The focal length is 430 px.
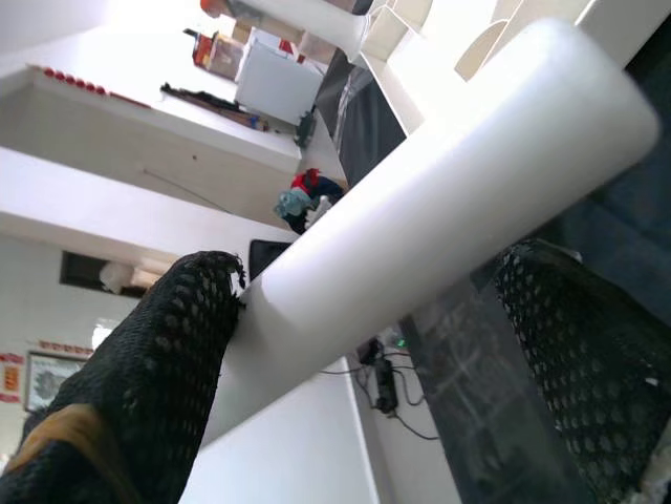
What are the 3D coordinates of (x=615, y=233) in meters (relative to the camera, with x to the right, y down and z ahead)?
(0.105, -0.006, 0.159)

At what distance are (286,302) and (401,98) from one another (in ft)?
0.952

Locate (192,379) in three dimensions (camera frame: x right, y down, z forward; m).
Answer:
(-0.023, 0.021, 0.067)

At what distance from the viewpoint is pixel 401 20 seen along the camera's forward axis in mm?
381

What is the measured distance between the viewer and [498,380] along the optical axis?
194mm

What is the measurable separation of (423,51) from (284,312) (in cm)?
33.2

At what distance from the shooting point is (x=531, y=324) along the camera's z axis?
82mm

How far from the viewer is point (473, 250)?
73 millimetres

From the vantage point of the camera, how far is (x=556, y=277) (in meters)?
0.075

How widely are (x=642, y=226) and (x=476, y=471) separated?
12.4 centimetres

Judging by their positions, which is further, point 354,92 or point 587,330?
point 354,92

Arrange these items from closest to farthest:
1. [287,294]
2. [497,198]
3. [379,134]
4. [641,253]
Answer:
[497,198] < [287,294] < [641,253] < [379,134]

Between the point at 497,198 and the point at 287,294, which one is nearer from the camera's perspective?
the point at 497,198

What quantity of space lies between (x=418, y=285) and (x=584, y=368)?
0.029 m

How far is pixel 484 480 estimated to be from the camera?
184 mm

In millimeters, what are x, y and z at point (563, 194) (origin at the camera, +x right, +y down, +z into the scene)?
(36, -8, 66)

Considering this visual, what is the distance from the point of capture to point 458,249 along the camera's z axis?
71 millimetres

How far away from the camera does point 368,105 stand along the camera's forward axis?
19.51 inches

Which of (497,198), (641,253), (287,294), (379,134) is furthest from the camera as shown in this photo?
(379,134)

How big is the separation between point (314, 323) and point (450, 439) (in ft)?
0.544

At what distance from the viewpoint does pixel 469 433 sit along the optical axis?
201 mm
